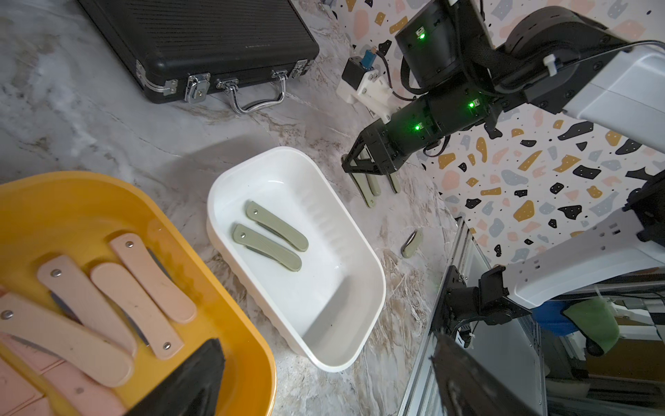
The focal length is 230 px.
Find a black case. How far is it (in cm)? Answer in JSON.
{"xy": [243, 39], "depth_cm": 31.2}
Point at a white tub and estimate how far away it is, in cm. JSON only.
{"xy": [322, 304], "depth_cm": 33.3}
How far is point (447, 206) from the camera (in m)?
0.755
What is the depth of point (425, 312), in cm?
48.1
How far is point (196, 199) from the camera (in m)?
0.274
